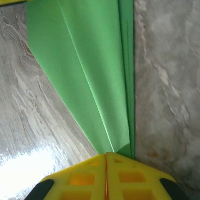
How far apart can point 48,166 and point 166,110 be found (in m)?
0.116

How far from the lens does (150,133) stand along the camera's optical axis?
0.076m

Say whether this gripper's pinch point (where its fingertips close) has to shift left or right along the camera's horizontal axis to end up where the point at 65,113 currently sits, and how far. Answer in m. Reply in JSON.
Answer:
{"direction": "left", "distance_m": 0.029}

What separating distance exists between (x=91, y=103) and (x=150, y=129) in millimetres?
38

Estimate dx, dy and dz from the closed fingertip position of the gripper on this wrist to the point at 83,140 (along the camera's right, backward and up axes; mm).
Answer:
(-15, -15, 9)

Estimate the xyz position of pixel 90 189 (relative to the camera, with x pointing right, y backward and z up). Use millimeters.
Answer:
(-3, -58, -32)

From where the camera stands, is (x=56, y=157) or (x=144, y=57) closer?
(x=144, y=57)

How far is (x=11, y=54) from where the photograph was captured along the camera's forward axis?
0.165 metres

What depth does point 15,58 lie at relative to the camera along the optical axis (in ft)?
0.528

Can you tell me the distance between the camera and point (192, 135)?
0.064 metres

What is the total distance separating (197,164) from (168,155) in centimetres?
1.1

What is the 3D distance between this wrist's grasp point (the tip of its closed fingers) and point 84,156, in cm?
2.2

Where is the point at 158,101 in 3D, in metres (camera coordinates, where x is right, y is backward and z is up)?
(0.026, -0.072, -0.001)

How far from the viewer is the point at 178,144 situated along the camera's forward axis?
6.8cm

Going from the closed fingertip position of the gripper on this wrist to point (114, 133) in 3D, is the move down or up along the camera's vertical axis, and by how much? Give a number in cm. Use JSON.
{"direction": "up", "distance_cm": 1.7}

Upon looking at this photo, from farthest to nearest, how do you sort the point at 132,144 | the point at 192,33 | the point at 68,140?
the point at 68,140, the point at 132,144, the point at 192,33

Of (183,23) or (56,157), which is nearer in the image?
(183,23)

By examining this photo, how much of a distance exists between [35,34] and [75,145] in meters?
0.092

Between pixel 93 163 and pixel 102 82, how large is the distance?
0.042 meters

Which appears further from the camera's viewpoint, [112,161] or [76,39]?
[76,39]

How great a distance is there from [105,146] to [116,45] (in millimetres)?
56

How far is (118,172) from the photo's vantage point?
69mm

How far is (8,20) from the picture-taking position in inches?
6.37

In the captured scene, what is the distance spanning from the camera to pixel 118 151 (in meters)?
0.089

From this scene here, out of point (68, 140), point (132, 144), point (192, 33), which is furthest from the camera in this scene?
point (68, 140)

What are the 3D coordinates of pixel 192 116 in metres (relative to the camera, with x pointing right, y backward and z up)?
(0.037, -0.064, -0.007)

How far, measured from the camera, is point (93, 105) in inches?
3.81
